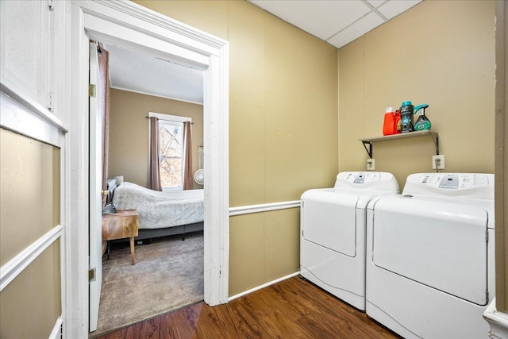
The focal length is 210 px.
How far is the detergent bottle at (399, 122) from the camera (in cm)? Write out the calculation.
Opposite edges: (397, 109), (399, 133)
Real size ≈ 21.4 cm
Size in the image = √((399 − 397)² + (133 − 109)²) = 24 px
Depth = focal length × real size ÷ size in the image = 210 × 21.4 ÷ 24 = 187.2 cm
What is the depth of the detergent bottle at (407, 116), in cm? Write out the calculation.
Opposite edges: (406, 100), (406, 132)
Real size ≈ 27.0 cm
Size in the image = 132 − 100 = 32 px
Depth = focal length × real size ÷ size in the image = 210 × 27.0 ÷ 32 = 177.2 cm
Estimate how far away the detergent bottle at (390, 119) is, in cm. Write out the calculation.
Opposite edges: (388, 107), (389, 135)
Real size ≈ 25.7 cm
Size in the image = √((389 − 388)² + (135 − 107)²) = 28 px
Depth = focal length × real size ÷ size in the image = 210 × 25.7 ÷ 28 = 192.8 cm
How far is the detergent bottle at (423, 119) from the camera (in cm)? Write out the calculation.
Opposite edges: (423, 104), (423, 130)
Real size ≈ 22.2 cm
Size in the image = 130 − 104 = 26 px
Depth = focal length × real size ÷ size in the image = 210 × 22.2 ÷ 26 = 179.3 cm
